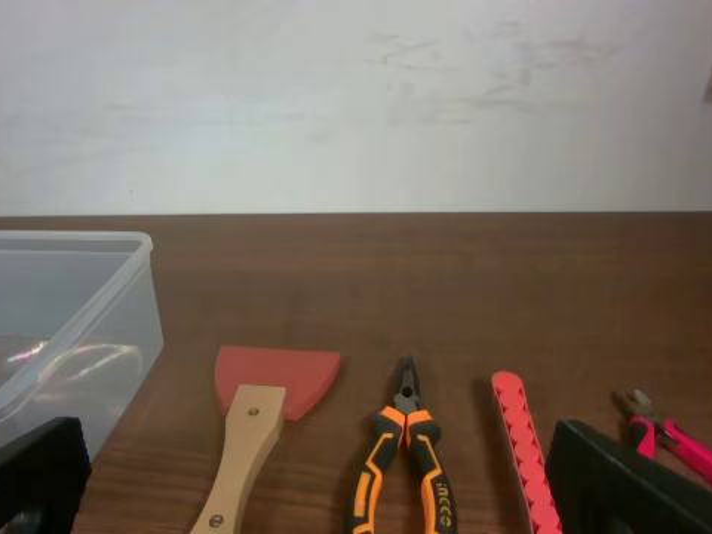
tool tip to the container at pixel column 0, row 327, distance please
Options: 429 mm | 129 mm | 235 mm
429 mm

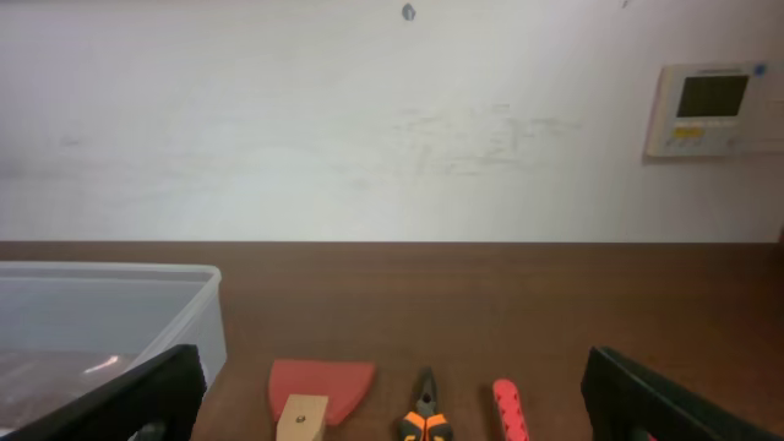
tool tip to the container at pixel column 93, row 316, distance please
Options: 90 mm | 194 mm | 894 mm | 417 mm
417 mm

